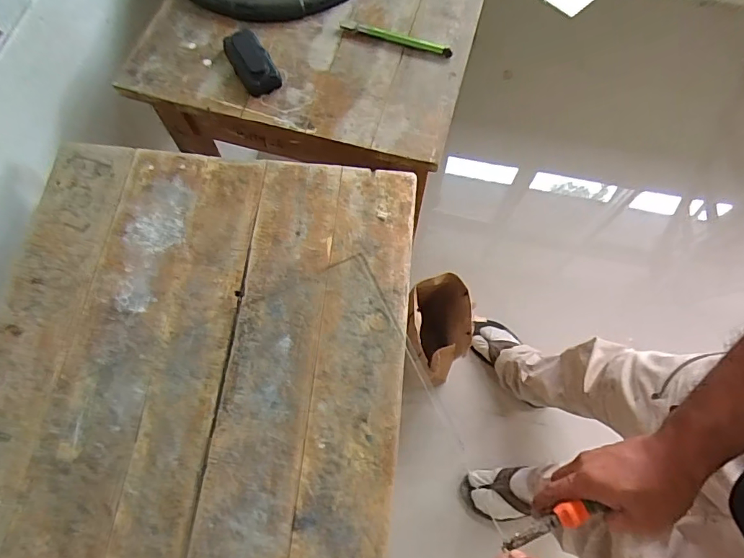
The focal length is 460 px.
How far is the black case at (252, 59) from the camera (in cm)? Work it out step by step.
Endpoints: (234, 33), (269, 94)
Physical span: about 10.1 cm
Apparent span = sqrt((269 - 234)^2 + (94 - 33)^2) = 70 px
Depth = focal length * physical span / apparent span = 460 * 10.1 / 70 = 66.4 cm
